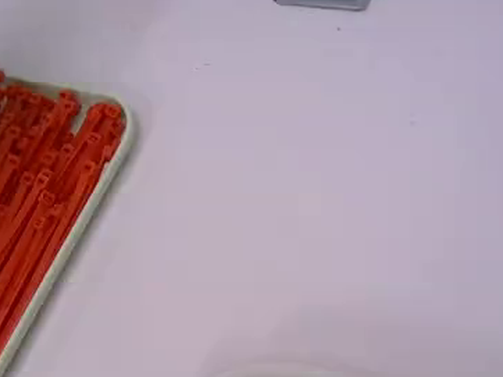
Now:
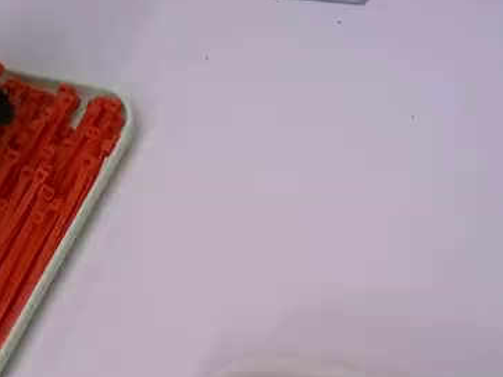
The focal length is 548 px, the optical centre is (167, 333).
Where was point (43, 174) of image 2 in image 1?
[44, 180]
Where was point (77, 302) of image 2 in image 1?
[77, 306]
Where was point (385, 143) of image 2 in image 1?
[384, 149]
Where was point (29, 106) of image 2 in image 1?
[30, 111]
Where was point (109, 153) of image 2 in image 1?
[109, 159]
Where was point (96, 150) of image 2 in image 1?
[97, 156]
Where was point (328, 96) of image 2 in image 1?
[327, 102]
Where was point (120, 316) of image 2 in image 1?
[120, 320]
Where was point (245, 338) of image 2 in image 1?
[245, 343]
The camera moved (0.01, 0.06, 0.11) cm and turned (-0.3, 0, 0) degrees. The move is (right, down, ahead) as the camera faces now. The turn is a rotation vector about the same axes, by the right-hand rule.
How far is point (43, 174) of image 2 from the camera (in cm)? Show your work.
Same point in image 1: (44, 180)
Lens distortion: small
With the camera's turn undone = (44, 180) rotated by (0.3, 0, 0) degrees = (44, 177)
Parallax in y = 177 - 174 = 3 px, too small to triangulate
Depth by eye ≈ 34.2 cm
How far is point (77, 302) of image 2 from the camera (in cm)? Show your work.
Same point in image 1: (77, 306)
Lens distortion: small
With the camera's turn undone = (77, 306) rotated by (0.3, 0, 0) degrees = (77, 303)
Parallax in y = 303 - 302 = 1 px, too small to triangulate
Depth by eye ≈ 32.5 cm
